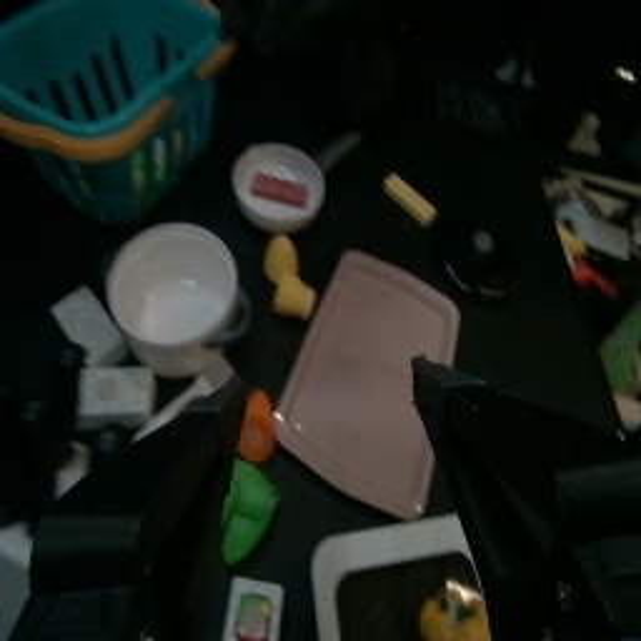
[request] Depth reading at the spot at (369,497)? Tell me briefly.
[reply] Measured from the camera, the spot at (369,497) is 32.7 cm away.
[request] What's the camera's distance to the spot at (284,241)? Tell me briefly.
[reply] The estimated depth of the spot at (284,241) from the camera is 41.8 cm.
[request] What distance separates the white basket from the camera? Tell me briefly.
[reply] There isn't a white basket in this view.
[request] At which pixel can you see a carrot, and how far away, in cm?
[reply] (256,426), 32.9 cm
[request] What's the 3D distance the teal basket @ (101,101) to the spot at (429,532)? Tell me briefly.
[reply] The estimated distance from the spot at (429,532) to the teal basket @ (101,101) is 53.8 cm.
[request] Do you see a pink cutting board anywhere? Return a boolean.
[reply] true
